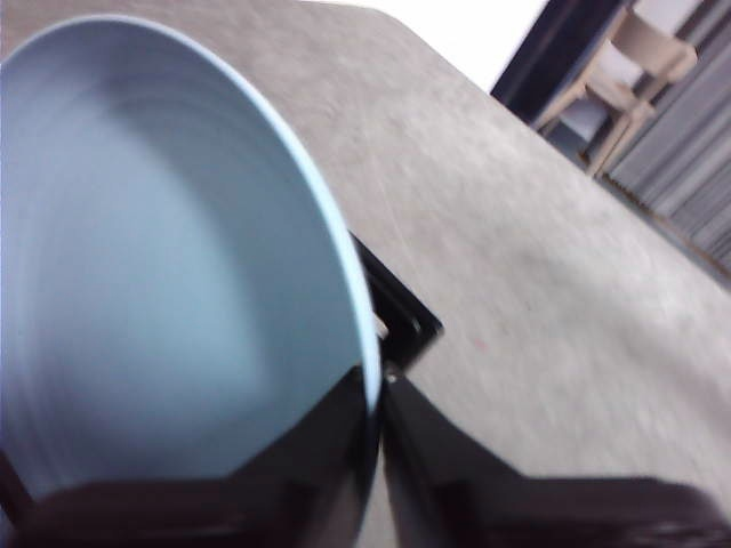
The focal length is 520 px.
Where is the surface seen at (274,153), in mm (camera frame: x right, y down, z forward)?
(-27, -33, 142)

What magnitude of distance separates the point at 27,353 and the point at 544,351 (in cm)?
37.1

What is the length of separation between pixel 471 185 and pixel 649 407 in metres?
0.29

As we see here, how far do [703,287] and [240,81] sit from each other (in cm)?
72.5

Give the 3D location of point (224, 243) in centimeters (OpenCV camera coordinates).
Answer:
(-4.6, -0.9, 15.9)

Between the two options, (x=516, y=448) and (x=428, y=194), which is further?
(x=428, y=194)

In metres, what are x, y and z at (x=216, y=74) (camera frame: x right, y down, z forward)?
(-0.043, -0.054, 0.142)

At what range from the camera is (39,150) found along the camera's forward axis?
17.9cm

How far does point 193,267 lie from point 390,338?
0.476 ft

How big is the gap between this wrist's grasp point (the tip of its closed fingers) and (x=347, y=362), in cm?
1.9

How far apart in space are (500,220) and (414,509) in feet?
1.66

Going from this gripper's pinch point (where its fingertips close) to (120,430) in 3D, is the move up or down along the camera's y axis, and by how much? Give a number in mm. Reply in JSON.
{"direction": "down", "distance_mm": 24}

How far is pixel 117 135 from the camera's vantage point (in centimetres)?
16.9

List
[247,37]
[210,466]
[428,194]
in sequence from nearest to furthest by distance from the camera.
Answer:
[210,466] < [428,194] < [247,37]

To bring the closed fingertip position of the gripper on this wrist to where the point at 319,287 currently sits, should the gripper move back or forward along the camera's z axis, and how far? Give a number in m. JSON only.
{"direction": "forward", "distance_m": 0.020}

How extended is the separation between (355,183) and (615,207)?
17.17 inches

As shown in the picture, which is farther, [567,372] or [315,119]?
[315,119]

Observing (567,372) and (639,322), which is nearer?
(567,372)

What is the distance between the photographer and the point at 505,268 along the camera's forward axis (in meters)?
0.51

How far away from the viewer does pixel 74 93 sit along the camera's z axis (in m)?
0.17

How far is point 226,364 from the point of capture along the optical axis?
0.16 meters

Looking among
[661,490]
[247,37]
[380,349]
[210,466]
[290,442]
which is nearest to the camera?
[661,490]

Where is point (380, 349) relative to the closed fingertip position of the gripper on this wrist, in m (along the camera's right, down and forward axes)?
(0.003, 0.013, 0.169)

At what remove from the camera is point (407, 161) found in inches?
22.19

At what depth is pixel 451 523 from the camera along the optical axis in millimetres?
64

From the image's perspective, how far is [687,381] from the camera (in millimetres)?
508

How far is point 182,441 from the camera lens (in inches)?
6.62
